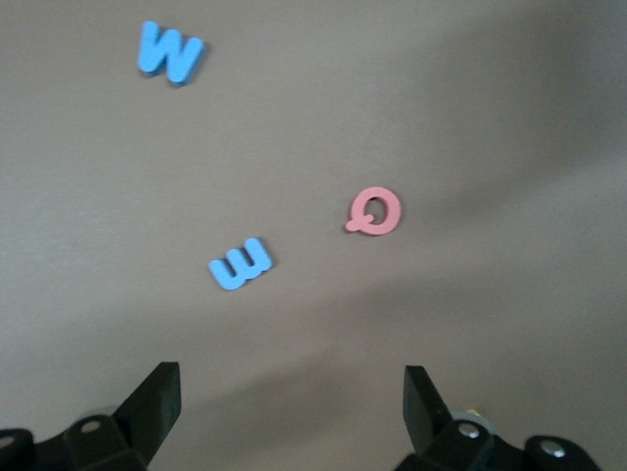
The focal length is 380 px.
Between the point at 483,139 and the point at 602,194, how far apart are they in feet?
0.318

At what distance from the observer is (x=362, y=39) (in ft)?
0.838

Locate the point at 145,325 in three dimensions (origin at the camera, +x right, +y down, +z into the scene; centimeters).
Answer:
(-11.6, 5.8, 25.6)

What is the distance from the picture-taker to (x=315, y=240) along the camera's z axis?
0.852 feet

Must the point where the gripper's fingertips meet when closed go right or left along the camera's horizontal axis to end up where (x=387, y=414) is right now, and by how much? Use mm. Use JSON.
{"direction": "right", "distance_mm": 61}

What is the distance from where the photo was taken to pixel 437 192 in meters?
0.263

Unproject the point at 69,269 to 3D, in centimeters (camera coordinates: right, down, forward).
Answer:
(-16.5, 2.0, 25.1)

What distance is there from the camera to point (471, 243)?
266 mm

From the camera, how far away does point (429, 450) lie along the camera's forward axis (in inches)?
3.66

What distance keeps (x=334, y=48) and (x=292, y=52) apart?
0.094ft

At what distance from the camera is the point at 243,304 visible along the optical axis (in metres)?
0.259

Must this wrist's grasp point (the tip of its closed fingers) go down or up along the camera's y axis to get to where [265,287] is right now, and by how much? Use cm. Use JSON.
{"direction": "up", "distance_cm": 3.0}

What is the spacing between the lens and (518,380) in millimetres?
273

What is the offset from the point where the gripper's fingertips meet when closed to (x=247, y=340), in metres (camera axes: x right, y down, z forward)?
(-0.037, 0.007, 0.096)

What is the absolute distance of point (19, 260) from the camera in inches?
9.81

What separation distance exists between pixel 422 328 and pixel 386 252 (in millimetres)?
60

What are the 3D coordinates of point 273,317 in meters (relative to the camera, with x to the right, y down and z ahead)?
(-0.029, 0.053, 0.261)

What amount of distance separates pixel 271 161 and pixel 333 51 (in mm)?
85

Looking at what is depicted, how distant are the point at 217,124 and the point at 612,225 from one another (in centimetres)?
28.8

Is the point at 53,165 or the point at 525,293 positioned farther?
the point at 525,293

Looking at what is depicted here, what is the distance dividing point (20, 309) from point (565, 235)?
38.0cm

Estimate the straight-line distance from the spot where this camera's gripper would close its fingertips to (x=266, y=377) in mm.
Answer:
106

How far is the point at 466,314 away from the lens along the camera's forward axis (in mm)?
268
